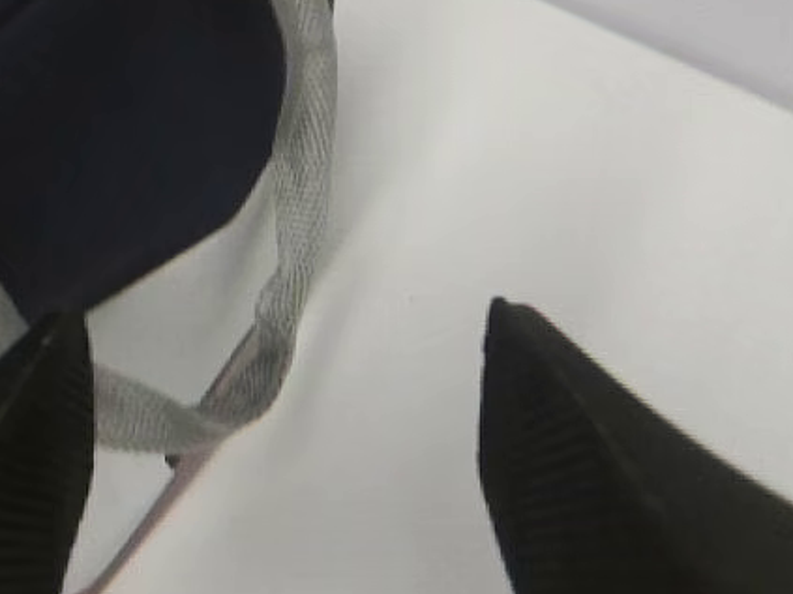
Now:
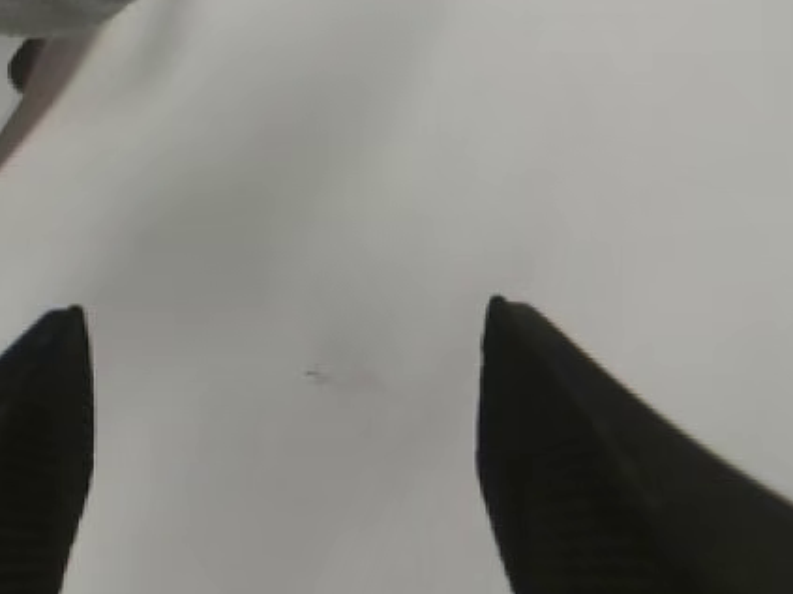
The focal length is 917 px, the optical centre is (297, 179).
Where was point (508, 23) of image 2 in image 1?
hidden
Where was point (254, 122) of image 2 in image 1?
[376, 518]
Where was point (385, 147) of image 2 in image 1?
hidden
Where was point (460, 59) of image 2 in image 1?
hidden
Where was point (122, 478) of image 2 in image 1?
out of view
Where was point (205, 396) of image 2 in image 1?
out of view
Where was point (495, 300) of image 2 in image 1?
on the gripper
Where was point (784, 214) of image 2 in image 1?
out of view
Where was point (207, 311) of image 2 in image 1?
out of view
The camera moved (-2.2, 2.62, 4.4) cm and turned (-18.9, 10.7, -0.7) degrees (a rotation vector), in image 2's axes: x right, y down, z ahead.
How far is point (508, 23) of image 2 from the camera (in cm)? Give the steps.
In image 1: hidden, so can't triangulate
Depth ≈ 34.0 cm
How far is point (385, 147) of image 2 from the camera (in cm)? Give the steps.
In image 1: hidden, so can't triangulate
Depth ≈ 31.3 cm
